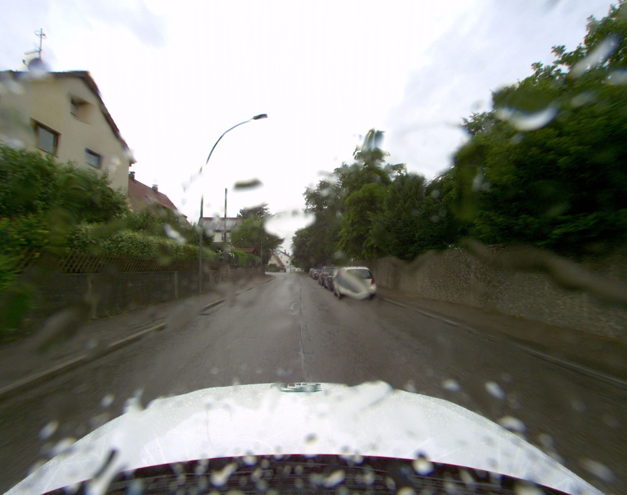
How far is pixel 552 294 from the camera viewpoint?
826cm

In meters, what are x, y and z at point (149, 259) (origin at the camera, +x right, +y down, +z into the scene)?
(-6.55, 0.46, 11.86)

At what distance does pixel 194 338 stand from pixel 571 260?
29.2 feet

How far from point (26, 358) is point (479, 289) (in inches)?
487

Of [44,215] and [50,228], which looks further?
[44,215]

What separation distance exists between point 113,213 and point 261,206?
207ft

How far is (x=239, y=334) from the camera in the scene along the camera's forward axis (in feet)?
22.7

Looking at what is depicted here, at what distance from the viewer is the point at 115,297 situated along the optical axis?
9199 millimetres

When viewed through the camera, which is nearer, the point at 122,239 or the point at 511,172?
the point at 511,172

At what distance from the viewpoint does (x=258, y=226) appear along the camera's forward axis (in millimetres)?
50008

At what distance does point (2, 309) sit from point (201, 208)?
12.0 metres

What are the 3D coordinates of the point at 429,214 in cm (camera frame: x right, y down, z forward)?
(548, -152, 1557)

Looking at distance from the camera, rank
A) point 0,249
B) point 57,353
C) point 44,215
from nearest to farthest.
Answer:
1. point 57,353
2. point 0,249
3. point 44,215

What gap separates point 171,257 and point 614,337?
14.8 m

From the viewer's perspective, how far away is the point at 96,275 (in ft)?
27.6

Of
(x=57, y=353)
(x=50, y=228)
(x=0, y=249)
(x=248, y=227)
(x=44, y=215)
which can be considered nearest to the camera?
(x=57, y=353)

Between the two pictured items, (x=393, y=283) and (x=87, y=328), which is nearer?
(x=87, y=328)

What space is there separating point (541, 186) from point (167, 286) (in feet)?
42.9

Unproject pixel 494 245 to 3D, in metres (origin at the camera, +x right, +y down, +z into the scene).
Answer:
(5.87, -0.04, 10.72)

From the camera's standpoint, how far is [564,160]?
21.4 feet

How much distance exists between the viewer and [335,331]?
7.36m

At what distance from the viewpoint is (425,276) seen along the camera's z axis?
1607 centimetres

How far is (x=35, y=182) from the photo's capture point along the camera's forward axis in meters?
7.11
